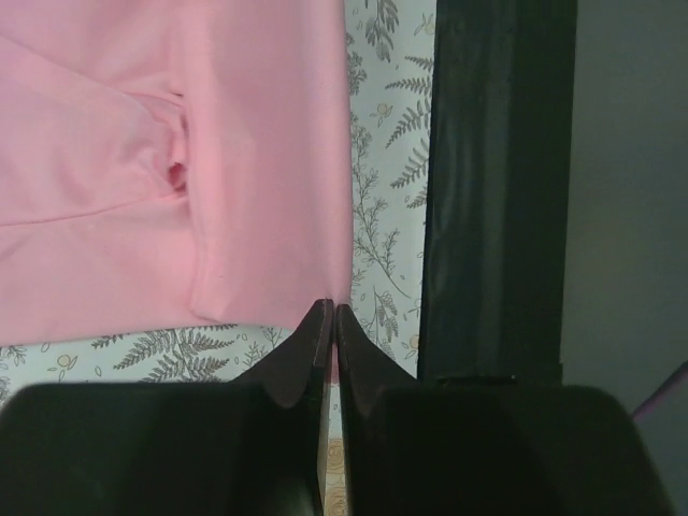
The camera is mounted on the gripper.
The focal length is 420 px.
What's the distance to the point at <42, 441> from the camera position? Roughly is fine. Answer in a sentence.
The estimated depth of the point at <42, 441> from the camera is 0.03 m.
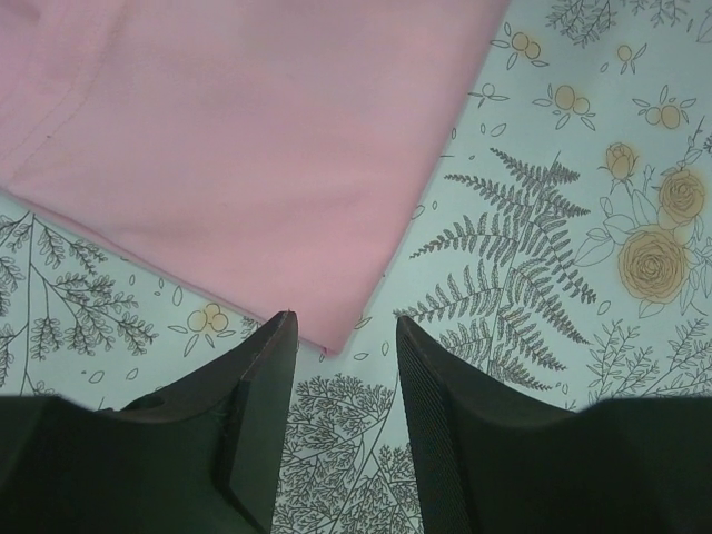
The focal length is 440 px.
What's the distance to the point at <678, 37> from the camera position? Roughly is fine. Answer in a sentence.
The estimated depth of the point at <678, 37> from the camera is 0.23 m.
